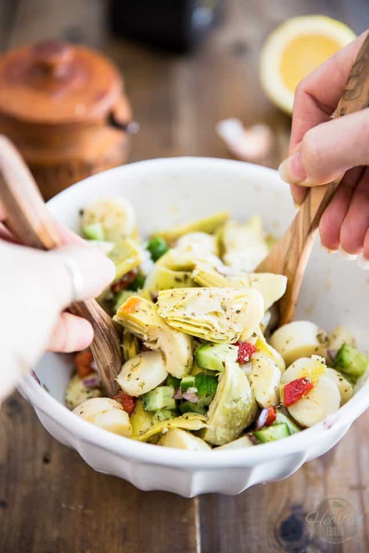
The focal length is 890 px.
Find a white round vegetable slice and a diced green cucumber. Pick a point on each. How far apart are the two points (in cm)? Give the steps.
White round vegetable slice: at (105, 415), depth ≈ 46.1 cm
Diced green cucumber: at (215, 356), depth ≈ 46.2 cm
Gap across the image ≈ 6.5 cm
Depth gap = 46.2 - 46.1 = 0.1 cm
Total distance = sqrt(gap across the image^2 + depth gap^2) = sqrt(6.5^2 + 0.1^2) = 6.5 cm
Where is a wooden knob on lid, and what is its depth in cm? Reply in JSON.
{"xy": [52, 56], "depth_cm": 66.8}
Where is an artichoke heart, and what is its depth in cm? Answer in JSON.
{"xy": [213, 311], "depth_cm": 46.9}
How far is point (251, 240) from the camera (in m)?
0.561
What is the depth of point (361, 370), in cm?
49.3
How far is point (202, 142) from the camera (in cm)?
76.9
